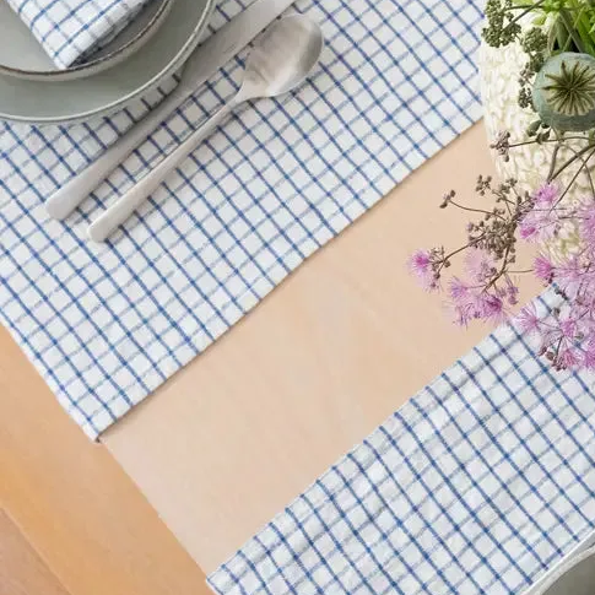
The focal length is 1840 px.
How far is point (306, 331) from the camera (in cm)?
117.6
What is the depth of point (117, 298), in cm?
117.3
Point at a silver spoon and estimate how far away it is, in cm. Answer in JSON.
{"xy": [259, 81], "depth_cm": 118.3}
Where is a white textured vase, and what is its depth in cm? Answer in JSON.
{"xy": [515, 60], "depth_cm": 102.0}
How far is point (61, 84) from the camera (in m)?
1.160
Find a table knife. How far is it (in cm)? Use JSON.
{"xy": [184, 88], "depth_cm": 118.4}
